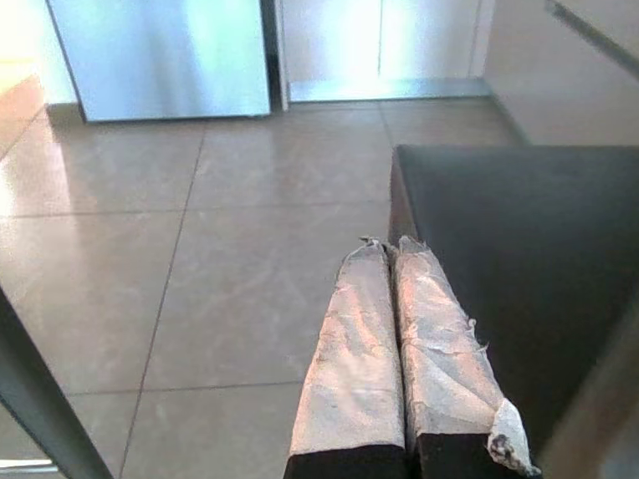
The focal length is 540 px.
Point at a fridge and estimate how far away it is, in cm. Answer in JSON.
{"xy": [163, 46], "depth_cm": 162.9}
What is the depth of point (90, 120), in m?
1.77
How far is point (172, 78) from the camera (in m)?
1.70
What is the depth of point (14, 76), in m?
2.06
